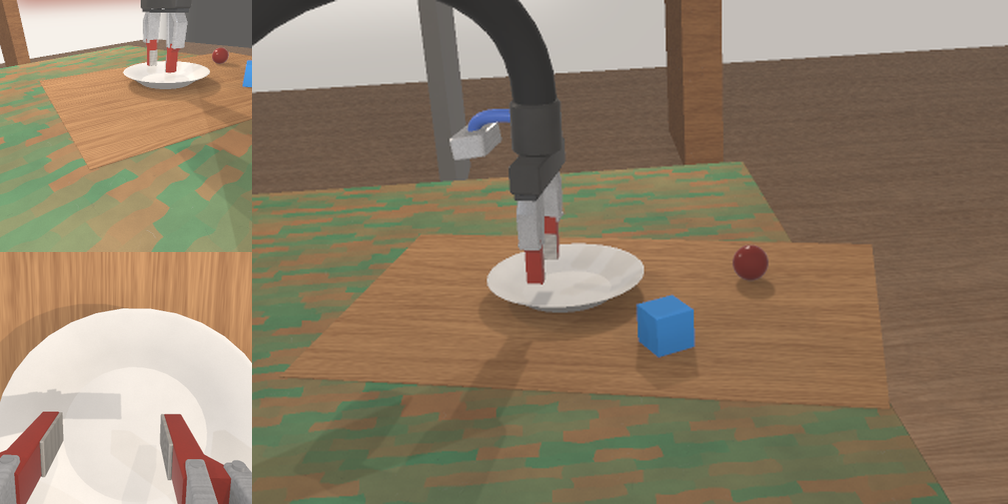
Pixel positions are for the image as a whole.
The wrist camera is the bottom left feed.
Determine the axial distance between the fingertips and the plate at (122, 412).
2.8 centimeters
